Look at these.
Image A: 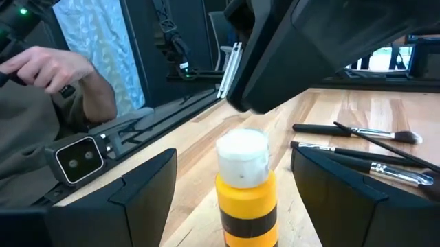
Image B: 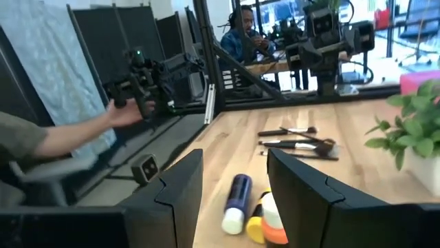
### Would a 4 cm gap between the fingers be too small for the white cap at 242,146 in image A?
no

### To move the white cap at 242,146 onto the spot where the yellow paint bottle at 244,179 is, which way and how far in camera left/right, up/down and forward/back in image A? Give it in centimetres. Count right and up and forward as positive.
+0.1, -1.6, +0.0

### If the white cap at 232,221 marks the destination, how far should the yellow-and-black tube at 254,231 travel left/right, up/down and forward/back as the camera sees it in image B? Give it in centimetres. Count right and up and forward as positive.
-2.6, +0.6, +1.5

